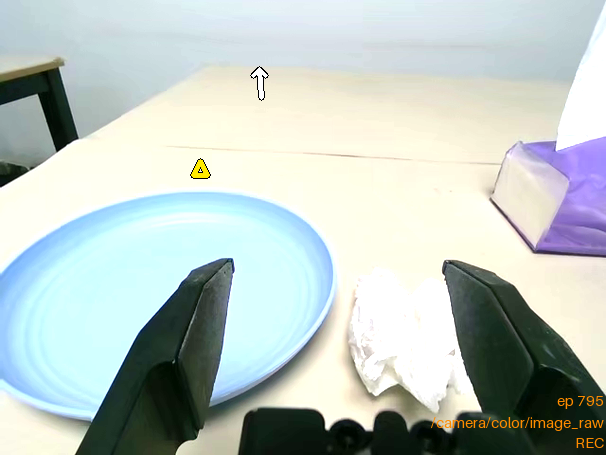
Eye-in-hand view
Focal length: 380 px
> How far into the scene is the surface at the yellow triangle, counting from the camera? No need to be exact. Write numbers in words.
Forty-one centimetres.
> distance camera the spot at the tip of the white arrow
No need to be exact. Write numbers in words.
Ninety-three centimetres.
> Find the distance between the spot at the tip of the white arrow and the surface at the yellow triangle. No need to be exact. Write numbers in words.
Sixty-three centimetres.
